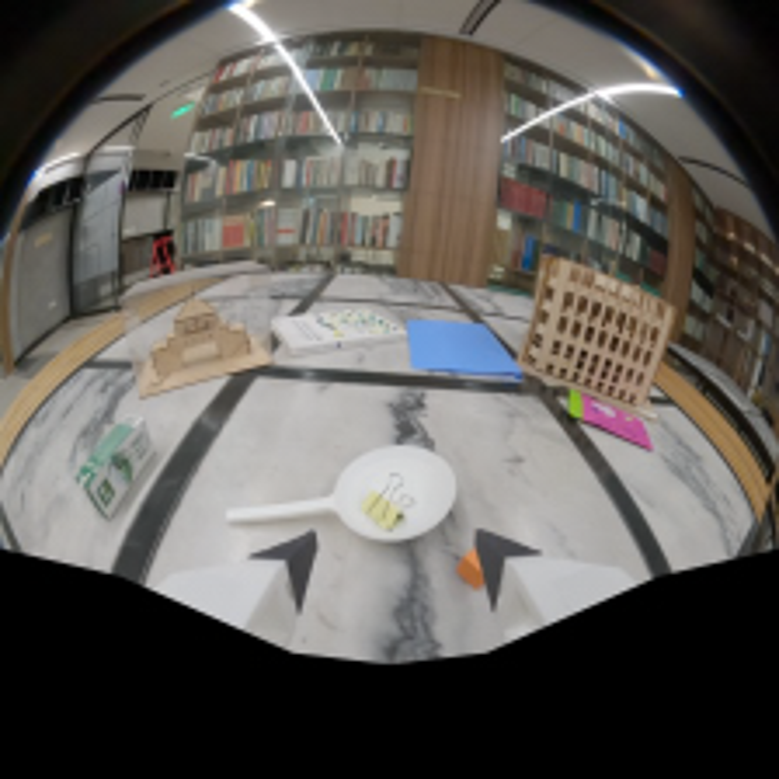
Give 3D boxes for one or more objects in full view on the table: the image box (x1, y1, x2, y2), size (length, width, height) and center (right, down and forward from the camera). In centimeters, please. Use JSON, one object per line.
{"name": "white pan", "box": [226, 445, 456, 543], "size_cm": [21.6, 10.0, 3.9], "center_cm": [-4.7, 9.9, 28.5]}

